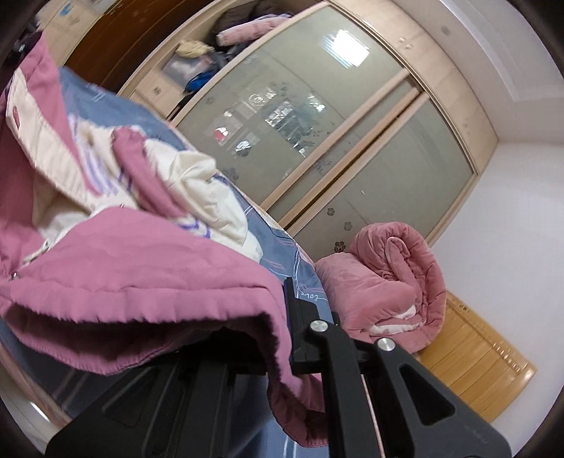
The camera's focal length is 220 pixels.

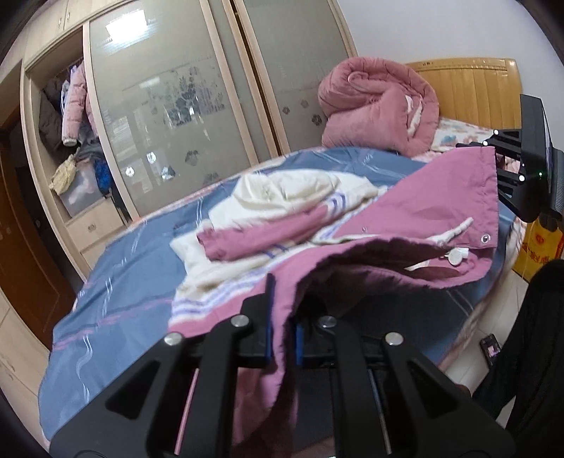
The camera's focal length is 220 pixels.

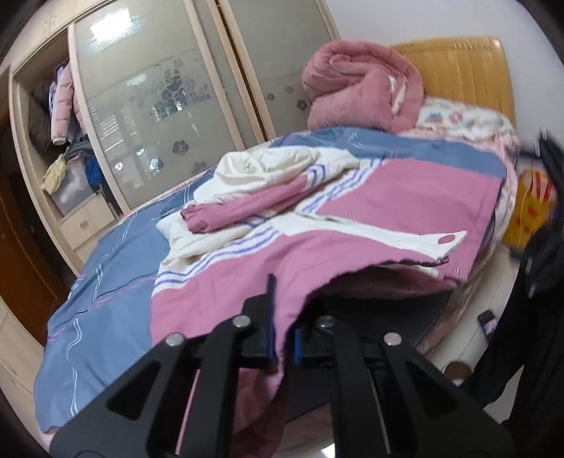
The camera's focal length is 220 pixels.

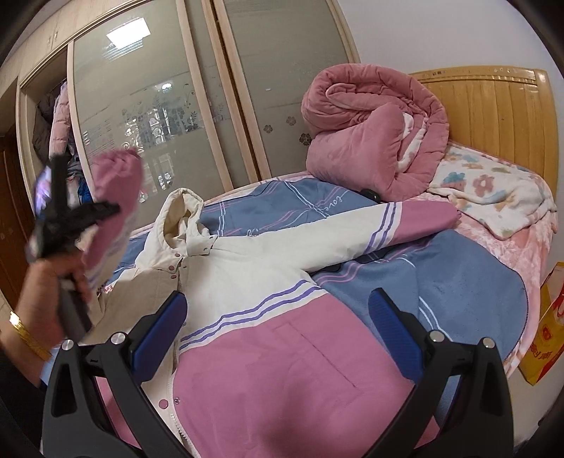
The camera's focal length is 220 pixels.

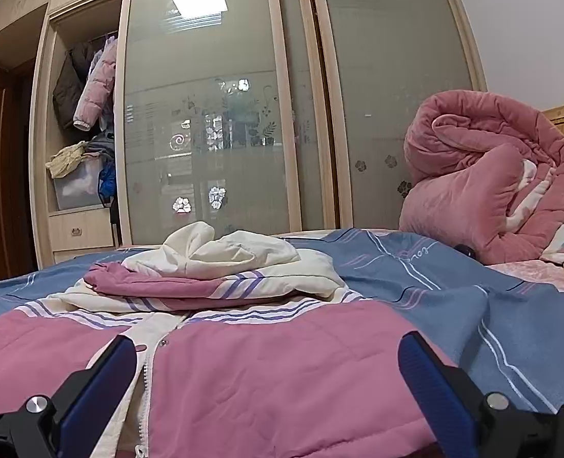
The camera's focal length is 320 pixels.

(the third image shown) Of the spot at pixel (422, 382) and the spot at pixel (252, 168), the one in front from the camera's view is the spot at pixel (422, 382).
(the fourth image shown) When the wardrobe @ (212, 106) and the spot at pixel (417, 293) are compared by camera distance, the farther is the wardrobe @ (212, 106).
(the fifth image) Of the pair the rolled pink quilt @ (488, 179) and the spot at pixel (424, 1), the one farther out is the spot at pixel (424, 1).
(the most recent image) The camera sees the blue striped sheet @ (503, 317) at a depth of 31.0 cm.
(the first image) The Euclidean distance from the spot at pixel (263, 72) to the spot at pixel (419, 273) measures 135.3 cm.
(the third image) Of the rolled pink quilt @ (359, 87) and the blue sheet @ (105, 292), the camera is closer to the blue sheet.
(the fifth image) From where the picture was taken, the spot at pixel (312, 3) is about 126.4 cm away.
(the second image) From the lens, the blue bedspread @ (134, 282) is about 42.2 cm away.
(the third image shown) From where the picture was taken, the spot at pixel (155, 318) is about 22.2 cm away.
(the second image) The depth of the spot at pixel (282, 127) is 124.6 cm.
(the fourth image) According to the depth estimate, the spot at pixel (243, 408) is 15.5 cm from the camera.
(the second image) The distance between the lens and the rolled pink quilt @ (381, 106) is 79.2 cm.
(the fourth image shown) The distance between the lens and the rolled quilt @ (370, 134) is 61.6 cm.
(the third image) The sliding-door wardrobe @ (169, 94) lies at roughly 91.2 cm from the camera.
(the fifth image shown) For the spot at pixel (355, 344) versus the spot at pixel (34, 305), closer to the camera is the spot at pixel (355, 344).
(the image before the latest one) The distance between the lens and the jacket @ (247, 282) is 37.3 cm.
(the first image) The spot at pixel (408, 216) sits 127.6 cm from the camera.
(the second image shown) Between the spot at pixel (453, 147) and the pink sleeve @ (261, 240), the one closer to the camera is the pink sleeve @ (261, 240).
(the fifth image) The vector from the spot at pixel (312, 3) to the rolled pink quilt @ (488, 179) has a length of 120.3 cm.
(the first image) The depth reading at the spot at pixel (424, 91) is 104.2 cm.
